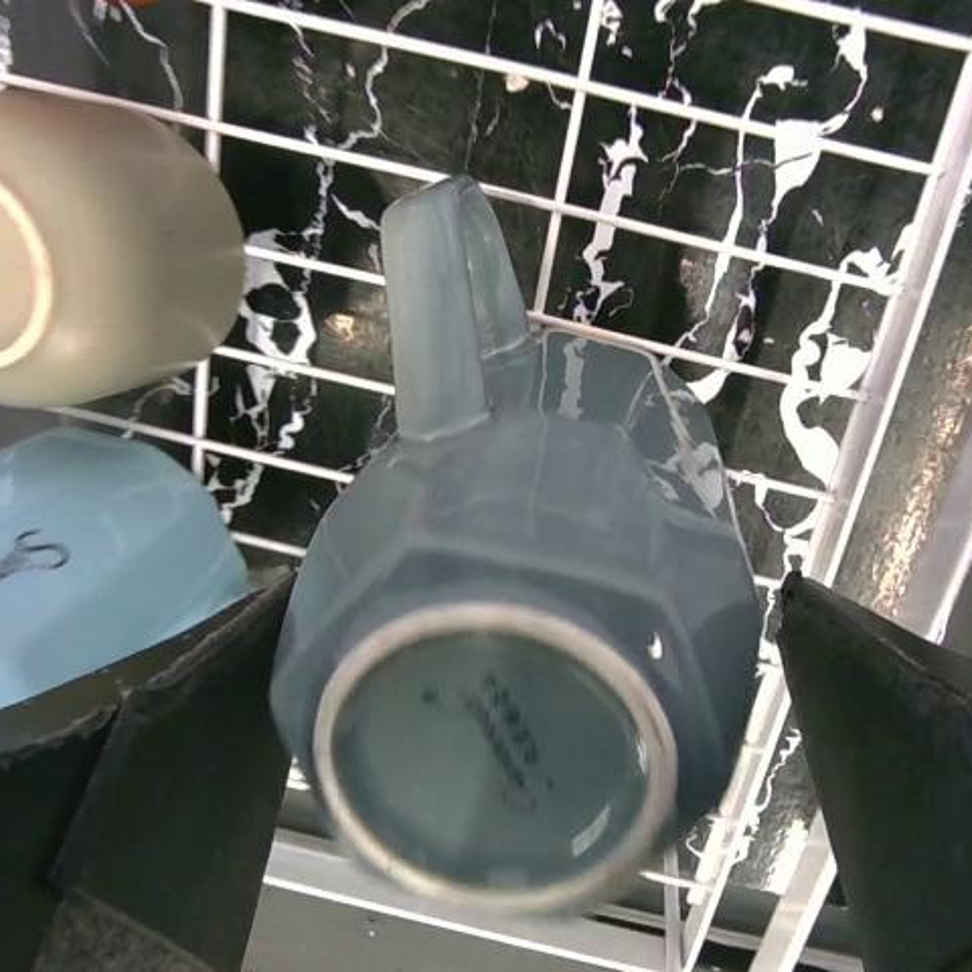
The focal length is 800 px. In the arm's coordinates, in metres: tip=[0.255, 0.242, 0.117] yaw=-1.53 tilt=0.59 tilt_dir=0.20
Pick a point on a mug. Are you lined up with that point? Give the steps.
Mug: pixel (515, 663)
Going straight down, the gripper lands at: (547, 597)
Offset right in the picture ≈ 0.003 m
Offset up in the picture ≈ 0.014 m (as if seen from straight overhead; perspective puts the point's pixel below the landing spot)
Picture right, in the arm's axes = (cos(yaw), sin(yaw)) = (cos(-1.53), sin(-1.53)) = (0.041, -0.999)
Picture up, in the arm's axes = (-sin(yaw), cos(yaw)) = (0.999, 0.041)
Move = offset right × picture right + offset up × picture up = 0.003 × (0.041, -0.999) + 0.014 × (0.999, 0.041) = (0.014, -0.002) m
Goal = tip + move = (0.255, 0.242) + (0.014, -0.002) = (0.269, 0.240) m
Length of the move = √(0.014² + (-0.002)²) = 0.014 m
Lined up (within 0.02 m)? 0.014 < 0.02, so yes
